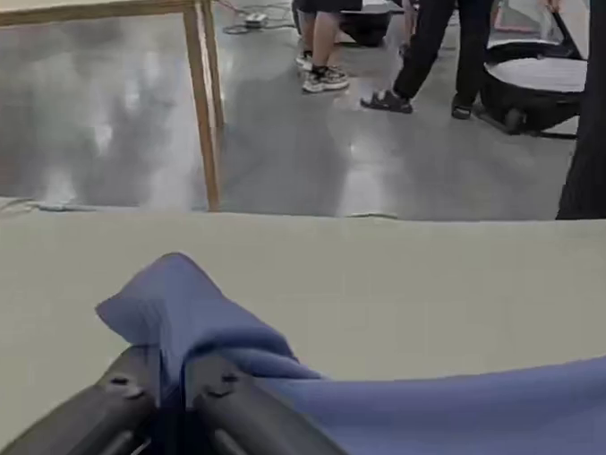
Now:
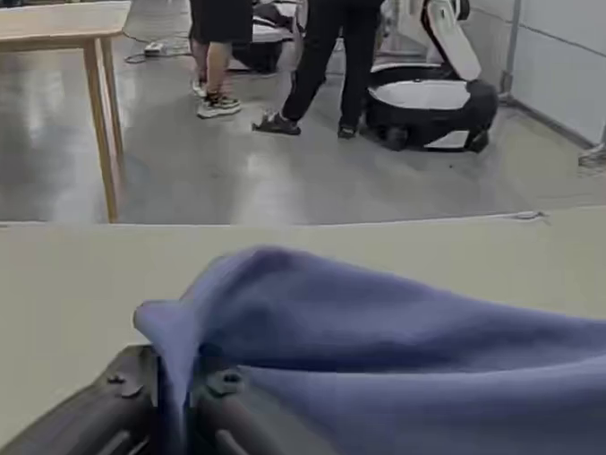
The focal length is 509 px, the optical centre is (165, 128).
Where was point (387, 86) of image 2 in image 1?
[504, 63]
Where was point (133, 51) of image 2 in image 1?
[233, 22]
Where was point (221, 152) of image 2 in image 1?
[328, 130]
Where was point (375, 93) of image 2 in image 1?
[492, 71]
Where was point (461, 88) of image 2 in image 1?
[582, 68]
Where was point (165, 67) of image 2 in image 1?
[266, 39]
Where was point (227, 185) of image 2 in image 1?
[334, 166]
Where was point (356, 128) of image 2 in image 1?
[472, 108]
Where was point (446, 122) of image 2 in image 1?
[567, 105]
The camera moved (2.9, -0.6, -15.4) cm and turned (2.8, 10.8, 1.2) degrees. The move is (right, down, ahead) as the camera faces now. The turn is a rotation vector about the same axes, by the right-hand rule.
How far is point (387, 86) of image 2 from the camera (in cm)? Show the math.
Match in image 1: (504, 63)
Lens distortion: too large to triangulate
Depth ≈ 245.5 cm
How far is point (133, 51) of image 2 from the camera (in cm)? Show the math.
Match in image 1: (233, 22)
Lens distortion: small
Without the rotation = (233, 22) rotated by (-2.8, -10.8, -1.2) degrees = (135, 48)
Parallax in y = 48 − 51 = -3 px, too small to triangulate
Depth ≈ 442.1 cm
